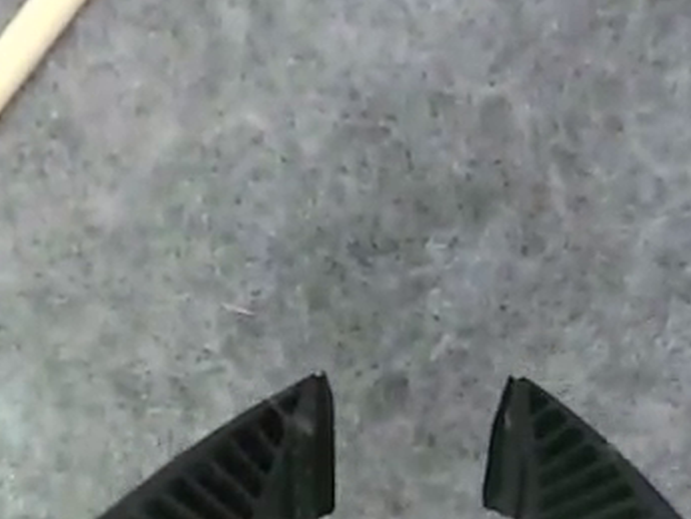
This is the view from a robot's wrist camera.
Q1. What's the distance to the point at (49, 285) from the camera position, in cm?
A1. I'd estimate 13.3 centimeters.

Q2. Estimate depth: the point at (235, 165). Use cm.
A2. I'd estimate 13.0 centimeters.

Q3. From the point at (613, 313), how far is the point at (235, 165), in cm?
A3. Estimated: 5.9 centimeters.

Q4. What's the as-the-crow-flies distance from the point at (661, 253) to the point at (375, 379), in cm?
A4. 4.6 centimeters

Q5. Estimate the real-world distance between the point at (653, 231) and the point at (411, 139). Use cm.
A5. About 3.8 centimeters apart.

